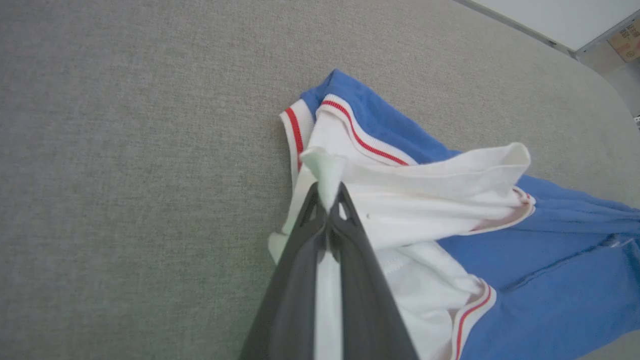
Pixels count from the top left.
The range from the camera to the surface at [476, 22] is 291 mm.
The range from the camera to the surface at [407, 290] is 151 mm.
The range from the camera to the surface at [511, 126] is 245 mm.
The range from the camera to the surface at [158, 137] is 132 mm.
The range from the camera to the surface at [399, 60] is 212 mm.
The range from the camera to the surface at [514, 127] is 247 mm.
